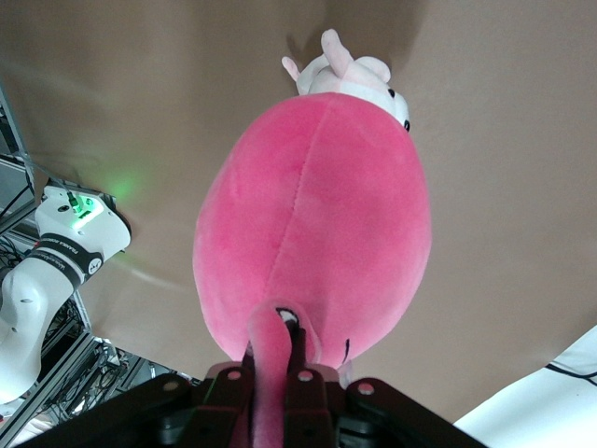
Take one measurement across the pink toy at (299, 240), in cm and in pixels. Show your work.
True size ≈ 12.3 cm
Edges: (210, 190), (409, 303)
Size in the image = sqrt((409 - 210)^2 + (303 - 190)^2) = 229 px
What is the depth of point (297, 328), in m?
0.143
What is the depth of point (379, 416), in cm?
10.1
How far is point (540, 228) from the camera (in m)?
0.540
